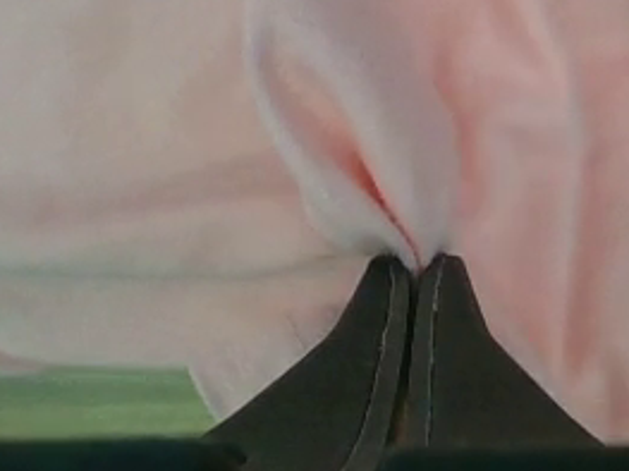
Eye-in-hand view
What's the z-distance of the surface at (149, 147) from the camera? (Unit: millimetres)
It's roughly 207 millimetres from the lens.

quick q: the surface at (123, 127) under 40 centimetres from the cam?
yes

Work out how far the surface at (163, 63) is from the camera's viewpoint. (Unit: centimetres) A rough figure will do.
Roughly 20 centimetres from the viewpoint.

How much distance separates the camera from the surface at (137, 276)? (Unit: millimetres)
217 millimetres or so.

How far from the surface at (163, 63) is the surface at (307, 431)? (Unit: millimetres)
Around 134 millimetres.

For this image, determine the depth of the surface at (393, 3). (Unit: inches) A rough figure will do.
It's about 7 inches away.

